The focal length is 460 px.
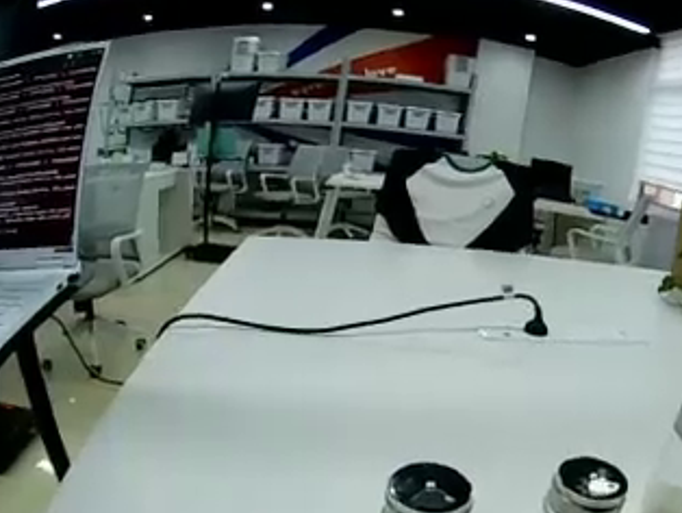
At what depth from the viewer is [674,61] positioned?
3181mm

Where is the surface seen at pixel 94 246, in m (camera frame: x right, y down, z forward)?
(-1.321, -0.110, 2.170)

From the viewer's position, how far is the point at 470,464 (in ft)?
1.128

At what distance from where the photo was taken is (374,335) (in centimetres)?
60.6

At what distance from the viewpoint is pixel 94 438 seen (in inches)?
14.05

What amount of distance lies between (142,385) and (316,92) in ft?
17.276

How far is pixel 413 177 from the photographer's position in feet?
4.542

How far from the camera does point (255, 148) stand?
5329mm

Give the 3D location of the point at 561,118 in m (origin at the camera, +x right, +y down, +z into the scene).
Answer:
(2.649, -1.861, 5.151)

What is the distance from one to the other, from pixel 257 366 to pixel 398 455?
213 mm

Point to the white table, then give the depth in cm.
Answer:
(415, 344), 58.6 cm

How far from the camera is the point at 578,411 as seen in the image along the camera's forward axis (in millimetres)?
419

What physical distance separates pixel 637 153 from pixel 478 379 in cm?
444.2

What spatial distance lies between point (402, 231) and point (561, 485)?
46.32 inches

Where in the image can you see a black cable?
(350, 324)

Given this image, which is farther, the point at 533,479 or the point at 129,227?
the point at 129,227

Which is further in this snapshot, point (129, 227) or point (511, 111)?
point (511, 111)

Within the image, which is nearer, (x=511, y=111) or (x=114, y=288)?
(x=114, y=288)

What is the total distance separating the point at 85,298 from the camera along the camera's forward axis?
1.896 metres
